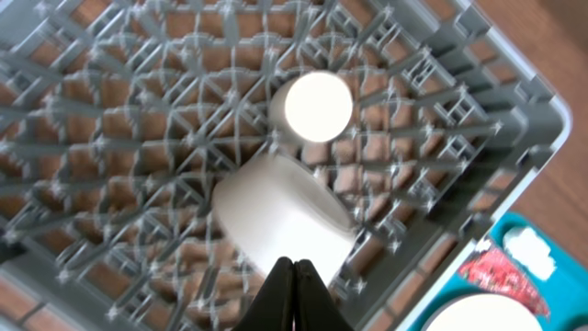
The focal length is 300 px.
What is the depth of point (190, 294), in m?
0.349
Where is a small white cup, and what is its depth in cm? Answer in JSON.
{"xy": [282, 217], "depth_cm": 18.9}
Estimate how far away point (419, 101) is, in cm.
35.9
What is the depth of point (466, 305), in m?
0.389
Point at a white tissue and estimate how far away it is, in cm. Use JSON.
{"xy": [527, 248], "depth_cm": 38.3}
